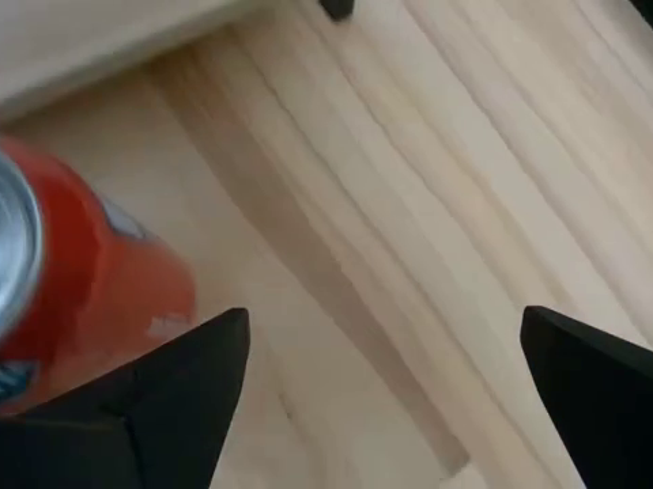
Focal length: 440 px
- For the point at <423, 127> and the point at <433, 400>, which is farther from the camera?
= point at <423, 127>
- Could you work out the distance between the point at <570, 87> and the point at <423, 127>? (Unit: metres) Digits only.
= 0.095
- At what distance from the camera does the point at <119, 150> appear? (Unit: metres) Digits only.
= 0.227
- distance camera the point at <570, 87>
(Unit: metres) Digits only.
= 0.252
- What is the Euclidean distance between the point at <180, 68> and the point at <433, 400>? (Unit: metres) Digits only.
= 0.214
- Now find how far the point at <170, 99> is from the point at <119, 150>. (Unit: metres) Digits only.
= 0.037
